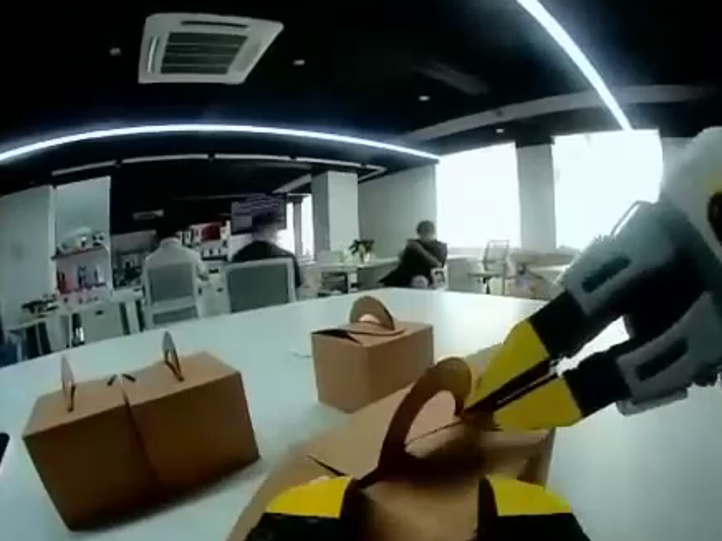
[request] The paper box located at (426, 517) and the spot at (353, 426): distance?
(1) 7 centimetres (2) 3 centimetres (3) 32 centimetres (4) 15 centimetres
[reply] (1) 7 centimetres
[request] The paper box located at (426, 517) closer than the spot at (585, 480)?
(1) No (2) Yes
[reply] (2) Yes
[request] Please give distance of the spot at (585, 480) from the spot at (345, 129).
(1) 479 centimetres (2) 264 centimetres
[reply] (1) 479 centimetres
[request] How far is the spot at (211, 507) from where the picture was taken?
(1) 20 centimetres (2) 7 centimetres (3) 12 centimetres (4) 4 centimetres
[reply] (1) 20 centimetres
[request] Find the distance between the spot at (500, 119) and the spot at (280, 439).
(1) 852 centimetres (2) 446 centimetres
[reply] (2) 446 centimetres
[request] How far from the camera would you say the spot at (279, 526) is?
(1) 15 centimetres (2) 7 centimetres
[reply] (2) 7 centimetres
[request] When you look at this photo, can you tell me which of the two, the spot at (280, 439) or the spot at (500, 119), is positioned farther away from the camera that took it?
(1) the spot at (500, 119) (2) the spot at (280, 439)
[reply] (1) the spot at (500, 119)
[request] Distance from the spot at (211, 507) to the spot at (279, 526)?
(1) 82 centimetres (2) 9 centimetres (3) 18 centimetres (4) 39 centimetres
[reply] (3) 18 centimetres
